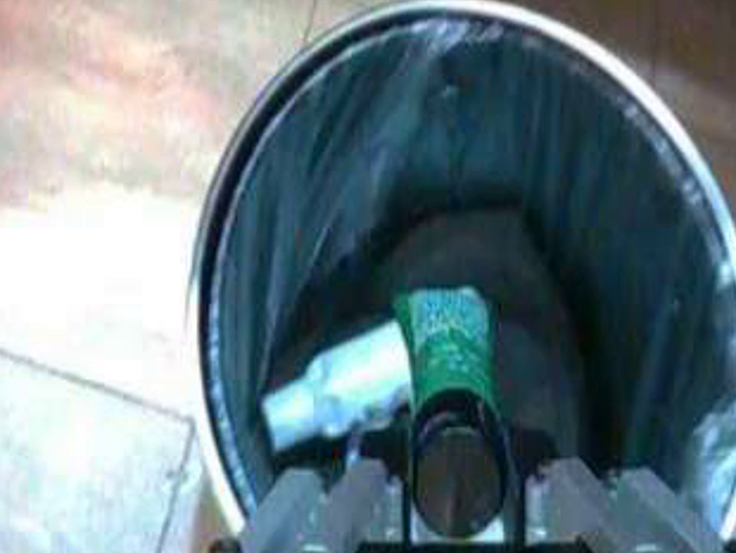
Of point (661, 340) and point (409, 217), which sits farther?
point (409, 217)

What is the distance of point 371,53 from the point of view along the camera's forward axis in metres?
0.36

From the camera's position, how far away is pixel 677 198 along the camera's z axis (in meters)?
0.35

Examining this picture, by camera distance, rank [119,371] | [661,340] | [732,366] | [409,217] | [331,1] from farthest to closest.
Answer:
1. [331,1]
2. [119,371]
3. [409,217]
4. [661,340]
5. [732,366]

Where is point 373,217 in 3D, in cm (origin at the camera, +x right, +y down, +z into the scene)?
(0.4, -2.7, 46.3)

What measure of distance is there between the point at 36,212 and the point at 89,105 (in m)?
0.08

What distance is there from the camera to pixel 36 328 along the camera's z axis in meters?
0.58

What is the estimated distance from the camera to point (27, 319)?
58.1 cm

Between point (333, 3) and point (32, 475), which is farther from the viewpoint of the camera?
point (333, 3)

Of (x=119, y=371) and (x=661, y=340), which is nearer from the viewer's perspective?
(x=661, y=340)

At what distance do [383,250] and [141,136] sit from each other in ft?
0.83

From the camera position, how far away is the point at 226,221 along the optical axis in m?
0.32

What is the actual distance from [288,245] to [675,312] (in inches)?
7.69

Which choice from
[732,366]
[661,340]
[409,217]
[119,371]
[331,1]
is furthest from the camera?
[331,1]

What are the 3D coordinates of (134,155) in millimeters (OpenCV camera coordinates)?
(-186, -73, 626)

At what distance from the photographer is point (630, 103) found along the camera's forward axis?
0.35 metres

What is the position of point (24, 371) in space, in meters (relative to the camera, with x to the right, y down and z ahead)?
(-0.243, 0.050, 0.570)

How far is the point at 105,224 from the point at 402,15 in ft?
1.12

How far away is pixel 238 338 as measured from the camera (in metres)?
0.36

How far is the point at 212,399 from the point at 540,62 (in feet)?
0.63

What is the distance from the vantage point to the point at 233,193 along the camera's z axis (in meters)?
0.33

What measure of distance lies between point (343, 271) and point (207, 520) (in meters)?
0.17

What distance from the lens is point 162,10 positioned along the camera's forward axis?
669mm
